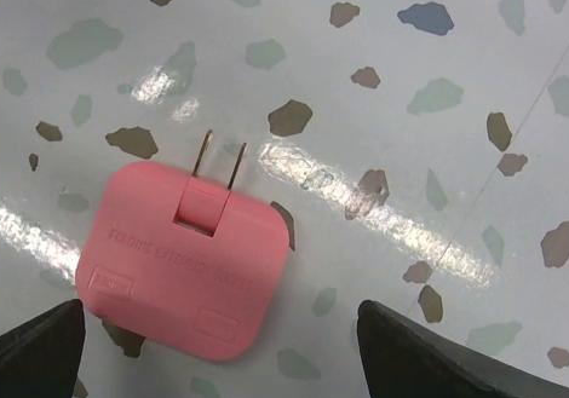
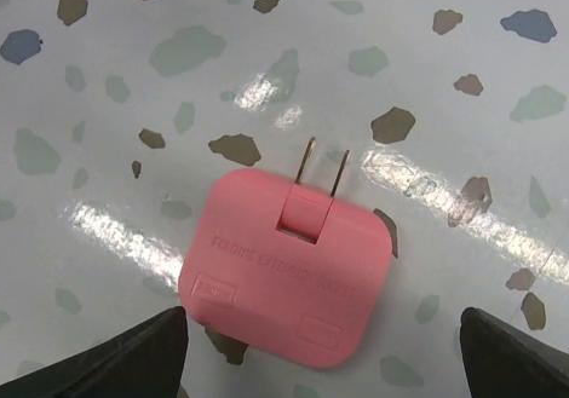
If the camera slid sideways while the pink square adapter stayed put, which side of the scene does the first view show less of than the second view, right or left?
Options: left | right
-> left
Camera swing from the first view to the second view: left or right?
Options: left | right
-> left
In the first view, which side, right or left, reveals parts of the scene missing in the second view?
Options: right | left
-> right
